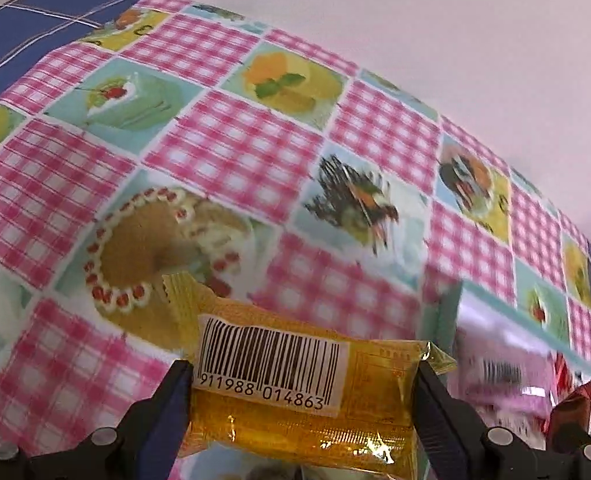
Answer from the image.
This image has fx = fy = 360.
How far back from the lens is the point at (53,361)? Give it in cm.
16.3cm.
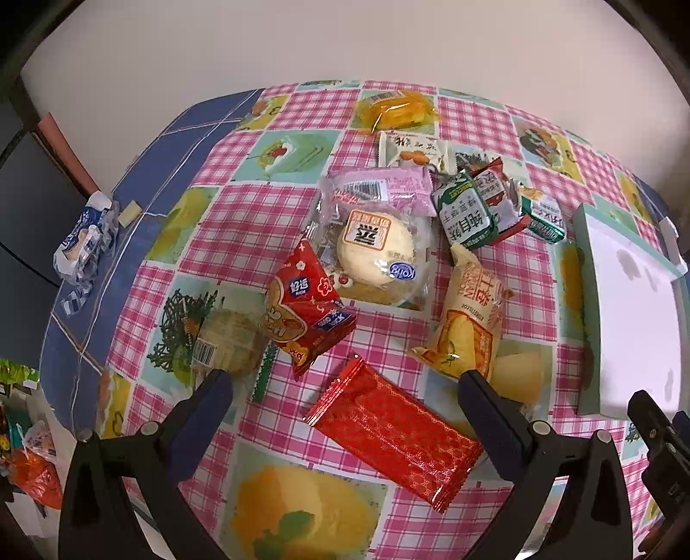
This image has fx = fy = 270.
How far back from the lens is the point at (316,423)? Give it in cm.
17.2cm.
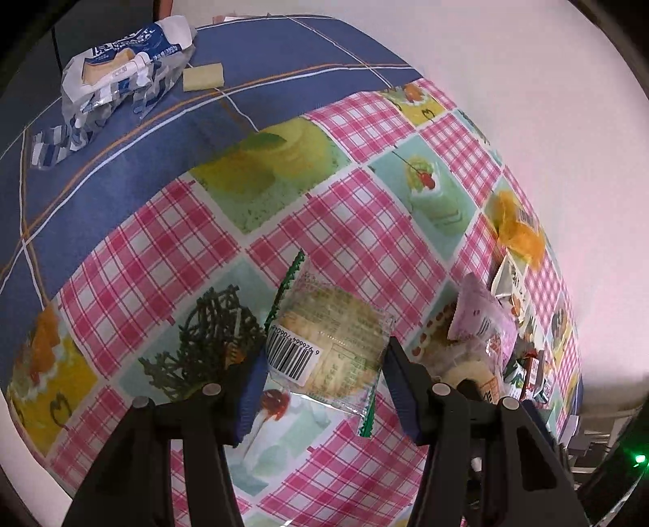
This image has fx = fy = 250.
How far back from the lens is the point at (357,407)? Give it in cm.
10.1cm.
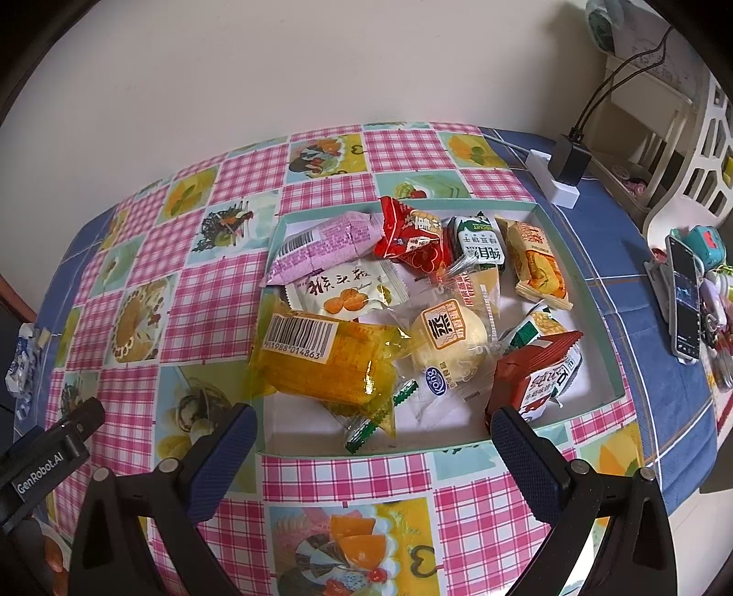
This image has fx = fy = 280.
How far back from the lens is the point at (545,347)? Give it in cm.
14.3cm.
